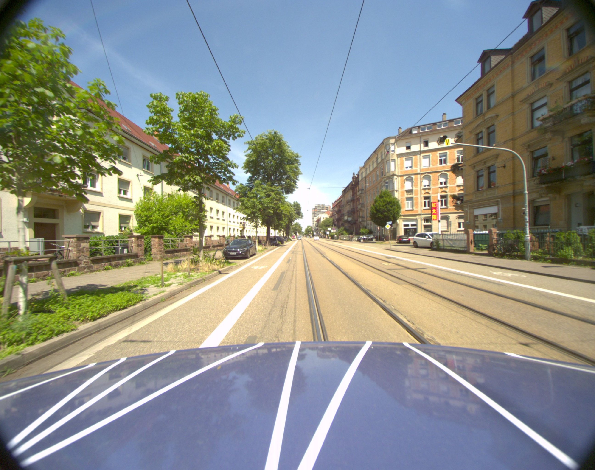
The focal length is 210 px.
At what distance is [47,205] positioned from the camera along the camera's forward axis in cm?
1214

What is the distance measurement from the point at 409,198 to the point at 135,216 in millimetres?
41160

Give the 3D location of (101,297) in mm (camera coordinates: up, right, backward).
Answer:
(-1673, -5483, -5814)

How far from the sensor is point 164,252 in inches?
517

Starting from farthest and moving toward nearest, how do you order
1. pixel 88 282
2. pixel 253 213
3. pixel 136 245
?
pixel 253 213
pixel 136 245
pixel 88 282

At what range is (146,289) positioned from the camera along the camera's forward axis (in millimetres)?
6767

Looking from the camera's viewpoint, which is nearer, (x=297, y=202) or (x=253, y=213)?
(x=253, y=213)

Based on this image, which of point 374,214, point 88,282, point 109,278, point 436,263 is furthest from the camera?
point 374,214

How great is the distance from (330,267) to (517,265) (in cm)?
951

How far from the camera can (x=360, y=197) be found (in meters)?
58.6

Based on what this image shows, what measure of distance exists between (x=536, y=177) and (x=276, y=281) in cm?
1901

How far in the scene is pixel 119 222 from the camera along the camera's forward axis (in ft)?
56.4

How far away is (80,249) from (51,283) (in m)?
5.97

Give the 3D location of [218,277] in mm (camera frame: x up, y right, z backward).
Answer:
(-1742, -3487, -9092)

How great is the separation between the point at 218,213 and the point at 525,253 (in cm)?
3783

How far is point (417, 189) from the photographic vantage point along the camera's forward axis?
127 ft

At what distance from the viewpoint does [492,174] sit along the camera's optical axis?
21.3 meters

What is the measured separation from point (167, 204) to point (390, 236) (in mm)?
38000

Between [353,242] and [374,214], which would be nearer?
[374,214]

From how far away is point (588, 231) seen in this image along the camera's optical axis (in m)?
13.6

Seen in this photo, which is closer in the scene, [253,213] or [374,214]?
[253,213]

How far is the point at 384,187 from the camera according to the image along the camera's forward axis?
41.2 m

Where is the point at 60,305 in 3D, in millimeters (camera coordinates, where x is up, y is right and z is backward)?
(-1444, -5083, -4463)
